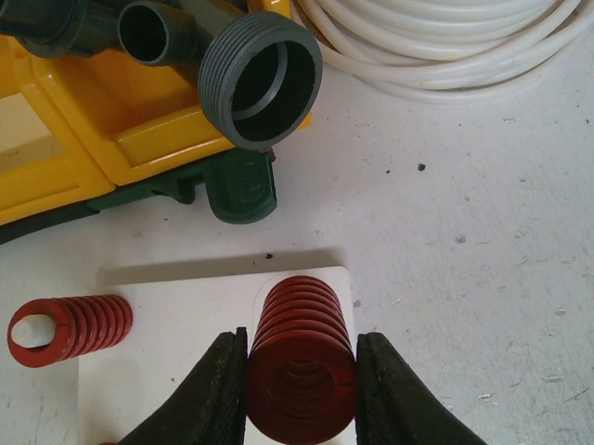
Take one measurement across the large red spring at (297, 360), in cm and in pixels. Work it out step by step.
True size ≈ 2.5 cm
Endpoints: (249, 360), (354, 360)
Apparent size = 354 − 249 = 105 px
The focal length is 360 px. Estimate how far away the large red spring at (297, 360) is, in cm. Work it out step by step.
Distance from the camera = focal length × true size / apparent size = 360 × 2.5 / 105 = 8.6 cm
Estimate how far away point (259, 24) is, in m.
0.135
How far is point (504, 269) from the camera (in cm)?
20.3
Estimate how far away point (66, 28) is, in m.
0.140
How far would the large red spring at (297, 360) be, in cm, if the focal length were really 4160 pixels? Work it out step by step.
Distance from the camera = focal length × true size / apparent size = 4160 × 2.5 / 105 = 99.0 cm
